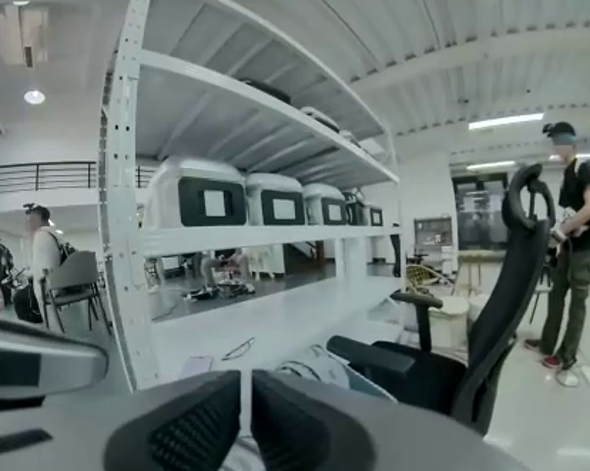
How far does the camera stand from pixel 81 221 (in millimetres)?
3959

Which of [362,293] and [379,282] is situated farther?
[379,282]

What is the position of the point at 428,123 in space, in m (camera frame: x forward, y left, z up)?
(3.497, -2.409, 2.000)

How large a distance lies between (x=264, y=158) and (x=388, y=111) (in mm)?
3065

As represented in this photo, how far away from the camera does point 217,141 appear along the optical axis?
0.843m

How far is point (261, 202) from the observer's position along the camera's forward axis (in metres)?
0.780

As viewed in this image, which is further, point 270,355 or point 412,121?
point 412,121

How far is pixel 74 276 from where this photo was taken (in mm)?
1053

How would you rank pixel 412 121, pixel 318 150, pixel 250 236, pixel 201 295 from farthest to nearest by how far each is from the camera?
pixel 412 121 → pixel 201 295 → pixel 318 150 → pixel 250 236

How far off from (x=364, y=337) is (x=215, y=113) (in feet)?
6.017

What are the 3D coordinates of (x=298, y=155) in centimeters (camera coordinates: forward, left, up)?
(114.4, -2.7, 42.8)

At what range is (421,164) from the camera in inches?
182.65

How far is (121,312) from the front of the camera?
275 mm

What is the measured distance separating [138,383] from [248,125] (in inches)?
33.71

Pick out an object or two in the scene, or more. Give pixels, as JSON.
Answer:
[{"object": "chair", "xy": [498, 306]}]

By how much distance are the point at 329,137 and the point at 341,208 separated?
409 mm

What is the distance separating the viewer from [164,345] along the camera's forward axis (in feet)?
1.903

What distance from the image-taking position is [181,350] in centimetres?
55.2
